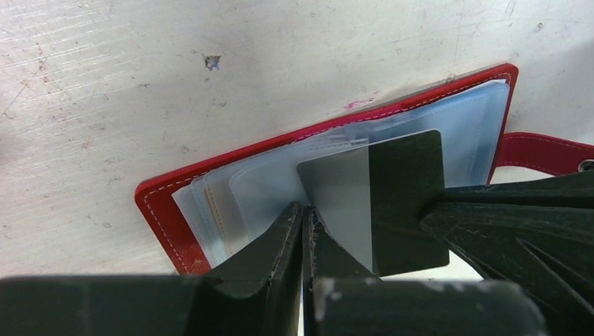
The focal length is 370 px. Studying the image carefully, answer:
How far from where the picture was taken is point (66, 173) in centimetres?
11.4

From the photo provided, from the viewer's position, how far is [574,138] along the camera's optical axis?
0.204m

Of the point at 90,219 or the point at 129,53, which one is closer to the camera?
the point at 129,53

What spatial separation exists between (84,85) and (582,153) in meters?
0.202

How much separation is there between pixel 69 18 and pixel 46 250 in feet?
0.265

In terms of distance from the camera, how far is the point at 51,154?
0.358 feet

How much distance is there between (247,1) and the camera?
0.102m

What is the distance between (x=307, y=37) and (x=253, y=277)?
75 millimetres

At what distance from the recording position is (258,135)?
12.9 cm

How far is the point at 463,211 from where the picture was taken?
14.2cm

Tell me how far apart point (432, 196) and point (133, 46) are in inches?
5.03

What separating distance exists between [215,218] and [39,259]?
0.198ft

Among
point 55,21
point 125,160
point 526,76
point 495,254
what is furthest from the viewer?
point 526,76

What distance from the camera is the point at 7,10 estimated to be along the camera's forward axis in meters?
0.086

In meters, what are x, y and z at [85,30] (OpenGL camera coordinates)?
(-0.053, 0.034, -0.093)

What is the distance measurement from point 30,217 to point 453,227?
150 mm

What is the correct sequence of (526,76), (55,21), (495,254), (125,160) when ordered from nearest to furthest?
(55,21) < (125,160) < (495,254) < (526,76)

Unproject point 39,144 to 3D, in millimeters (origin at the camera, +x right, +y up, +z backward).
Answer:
(-73, 7, -106)

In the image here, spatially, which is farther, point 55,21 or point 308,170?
point 308,170

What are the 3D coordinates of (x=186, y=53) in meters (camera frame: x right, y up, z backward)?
(-0.031, 0.033, -0.105)

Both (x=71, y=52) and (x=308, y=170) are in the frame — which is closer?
(x=71, y=52)

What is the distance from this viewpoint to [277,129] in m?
0.130

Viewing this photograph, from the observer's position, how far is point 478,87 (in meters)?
0.147
